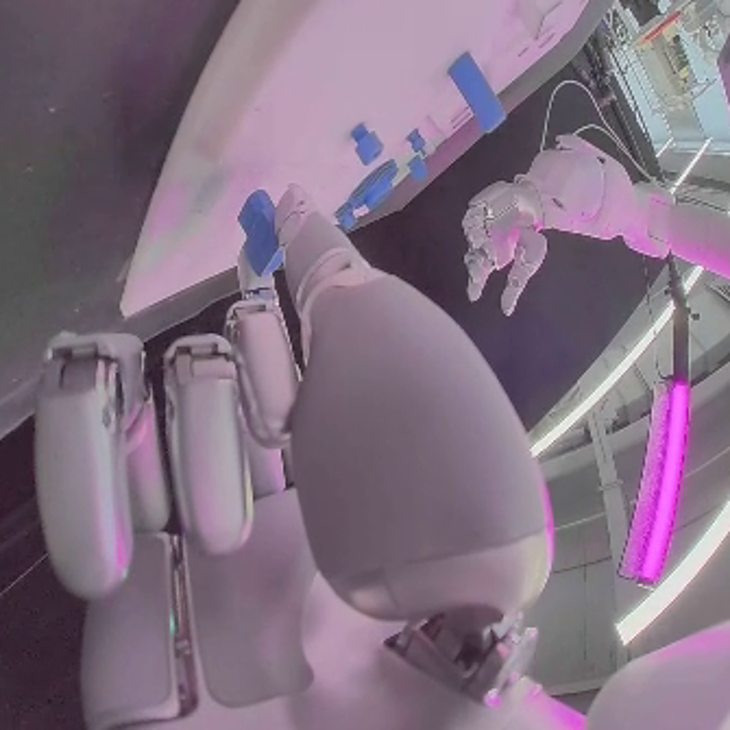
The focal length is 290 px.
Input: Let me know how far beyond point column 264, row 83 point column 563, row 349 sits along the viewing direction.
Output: 1.199 m
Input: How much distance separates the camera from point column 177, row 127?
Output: 0.070 m
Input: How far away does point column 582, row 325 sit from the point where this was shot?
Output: 1.222 m
